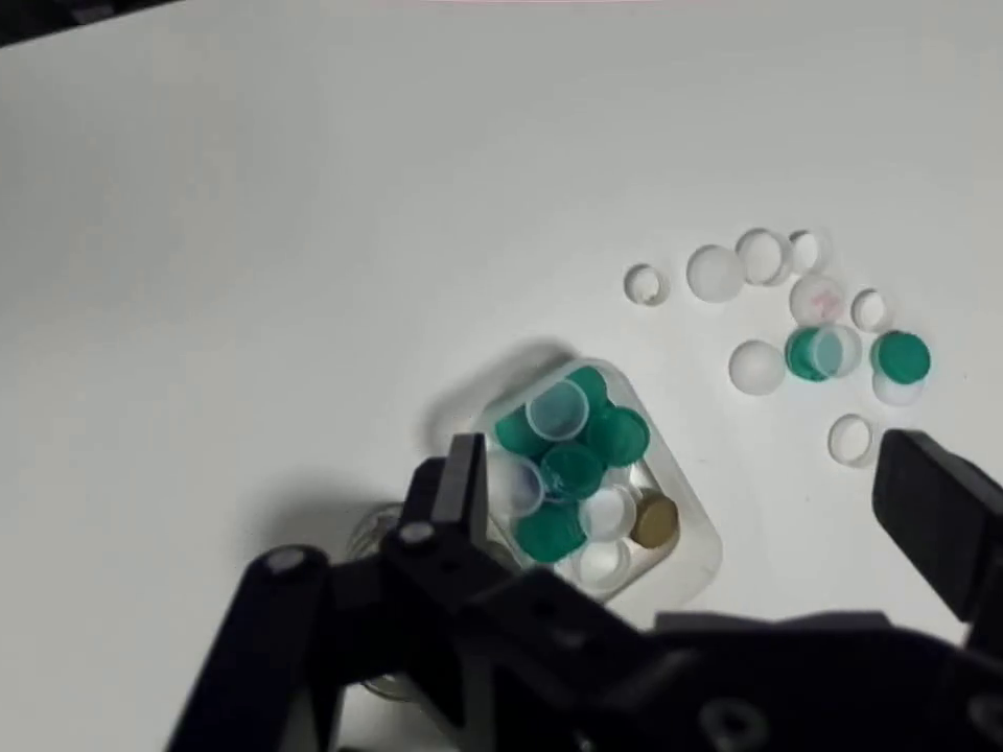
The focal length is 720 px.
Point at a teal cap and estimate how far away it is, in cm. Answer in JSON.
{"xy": [900, 353], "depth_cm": 54.8}
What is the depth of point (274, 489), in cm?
44.1
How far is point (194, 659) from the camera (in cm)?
44.0
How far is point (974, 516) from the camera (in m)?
0.123
